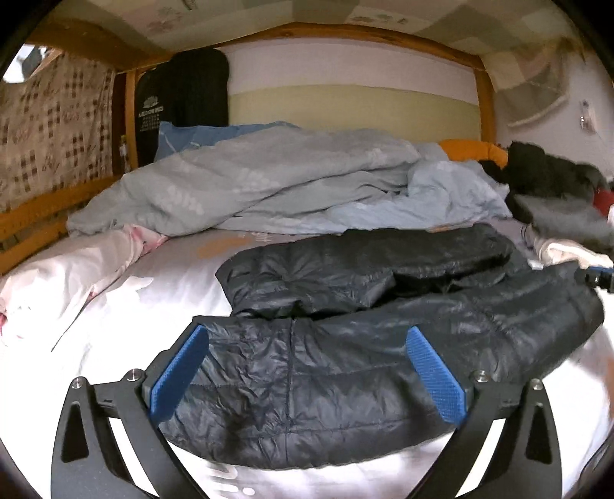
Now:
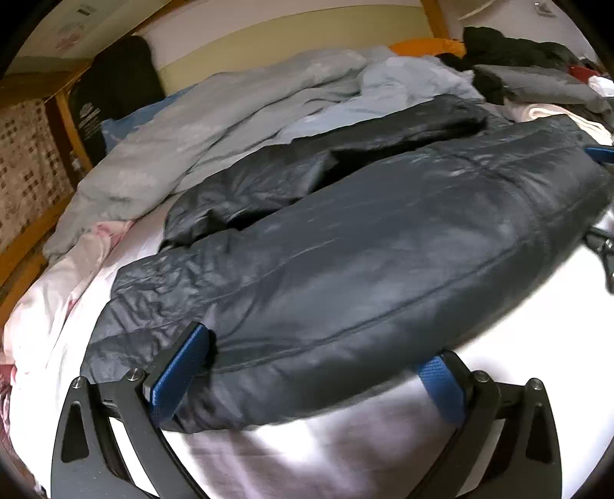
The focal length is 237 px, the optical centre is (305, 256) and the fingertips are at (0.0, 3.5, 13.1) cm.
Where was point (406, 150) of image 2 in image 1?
[446, 283]
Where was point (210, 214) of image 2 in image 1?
[297, 303]
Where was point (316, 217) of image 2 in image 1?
[381, 335]
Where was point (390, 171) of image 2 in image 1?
[435, 313]
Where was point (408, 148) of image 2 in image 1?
[447, 279]
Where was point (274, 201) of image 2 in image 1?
[346, 306]
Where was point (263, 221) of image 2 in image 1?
[337, 321]
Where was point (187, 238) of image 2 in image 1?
[271, 314]
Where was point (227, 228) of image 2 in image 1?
[306, 317]
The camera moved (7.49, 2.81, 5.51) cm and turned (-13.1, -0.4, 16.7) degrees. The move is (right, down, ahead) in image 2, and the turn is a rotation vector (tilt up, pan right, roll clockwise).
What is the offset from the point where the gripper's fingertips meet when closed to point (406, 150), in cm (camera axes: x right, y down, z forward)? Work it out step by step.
Same point in image 1: (446, 283)
Lens distortion: too large to triangulate
Depth ≈ 20.9 cm
Right of the camera ≈ 10.4 cm
Down from the camera ≈ -10.8 cm
From the fingertips = (right, down, depth) − fingertips = (10.4, -10.8, 20.9) − (0.0, 3.5, 13.1) = (10.4, -14.3, 7.8) cm
Between the fingers? no
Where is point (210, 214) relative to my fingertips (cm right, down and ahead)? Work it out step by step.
Same point in image 1: (297, 303)
Lens distortion: too large to triangulate
Depth ≈ 18.2 cm
Right of the camera ≈ -7.9 cm
Down from the camera ≈ -3.5 cm
From the fingertips = (right, down, depth) − fingertips = (-7.9, -3.5, 18.2) − (0.0, 3.5, 13.1) = (-7.9, -7.0, 5.1) cm
Between the fingers? no
